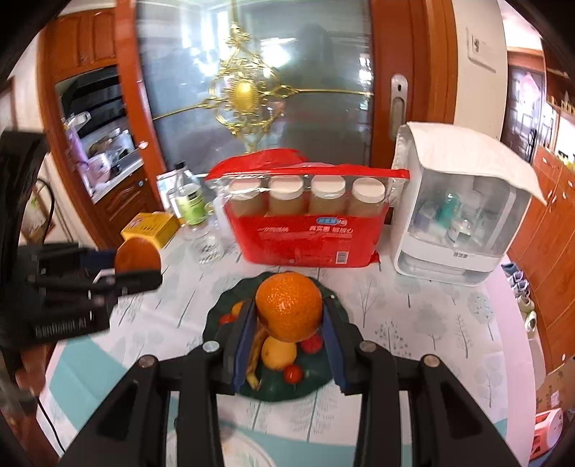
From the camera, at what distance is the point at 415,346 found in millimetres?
302

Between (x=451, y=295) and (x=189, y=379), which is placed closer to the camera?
(x=189, y=379)

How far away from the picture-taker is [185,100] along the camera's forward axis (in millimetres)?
439

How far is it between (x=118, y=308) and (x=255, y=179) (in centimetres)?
44.0

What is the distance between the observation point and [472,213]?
28.0 cm

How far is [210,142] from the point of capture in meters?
0.523

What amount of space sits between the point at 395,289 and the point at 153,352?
1.602ft

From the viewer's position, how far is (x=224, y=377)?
66 millimetres

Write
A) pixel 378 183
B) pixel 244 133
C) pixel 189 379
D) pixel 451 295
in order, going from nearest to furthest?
pixel 189 379 < pixel 378 183 < pixel 451 295 < pixel 244 133

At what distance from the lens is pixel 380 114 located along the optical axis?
386mm

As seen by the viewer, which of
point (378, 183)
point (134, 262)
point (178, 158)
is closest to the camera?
point (134, 262)

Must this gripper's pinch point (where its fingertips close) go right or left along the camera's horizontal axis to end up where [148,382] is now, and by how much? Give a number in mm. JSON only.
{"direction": "left", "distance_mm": 48}

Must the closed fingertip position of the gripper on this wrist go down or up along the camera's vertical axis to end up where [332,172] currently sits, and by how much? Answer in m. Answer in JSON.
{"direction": "up", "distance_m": 0.149}

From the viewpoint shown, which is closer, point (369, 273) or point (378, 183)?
point (378, 183)

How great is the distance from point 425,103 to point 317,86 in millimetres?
240

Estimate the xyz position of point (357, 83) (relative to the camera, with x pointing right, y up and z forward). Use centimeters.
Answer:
(14.9, 35.2, 36.0)

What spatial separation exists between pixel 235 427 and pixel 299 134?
0.594 m

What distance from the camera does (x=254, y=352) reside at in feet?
0.971

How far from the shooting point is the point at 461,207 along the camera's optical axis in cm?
28.5

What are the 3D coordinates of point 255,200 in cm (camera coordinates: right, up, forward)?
(-5.3, 7.5, 34.8)

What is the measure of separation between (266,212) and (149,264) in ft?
0.785

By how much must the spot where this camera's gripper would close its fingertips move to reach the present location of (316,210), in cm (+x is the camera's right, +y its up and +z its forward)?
(4.4, 9.5, 21.7)

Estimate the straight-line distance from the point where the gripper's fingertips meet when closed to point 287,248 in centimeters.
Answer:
28.7

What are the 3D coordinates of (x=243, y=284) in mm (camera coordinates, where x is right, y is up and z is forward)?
(-85, -71, 407)

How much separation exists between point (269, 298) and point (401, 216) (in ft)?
1.124

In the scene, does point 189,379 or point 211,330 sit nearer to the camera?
point 189,379

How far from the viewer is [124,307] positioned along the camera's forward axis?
39.7 cm
